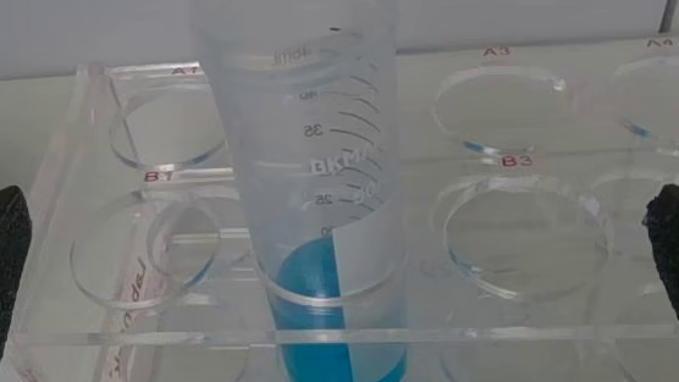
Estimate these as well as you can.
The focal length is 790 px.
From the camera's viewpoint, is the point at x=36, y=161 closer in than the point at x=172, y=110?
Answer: No
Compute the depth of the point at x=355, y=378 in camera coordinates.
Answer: That's 162 mm.
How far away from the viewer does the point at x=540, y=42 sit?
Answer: I'd say 306 mm.
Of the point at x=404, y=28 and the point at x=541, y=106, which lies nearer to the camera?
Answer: Looks like the point at x=541, y=106.
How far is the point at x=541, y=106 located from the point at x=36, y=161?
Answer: Somewhere around 192 mm.
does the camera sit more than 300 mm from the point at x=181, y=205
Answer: No
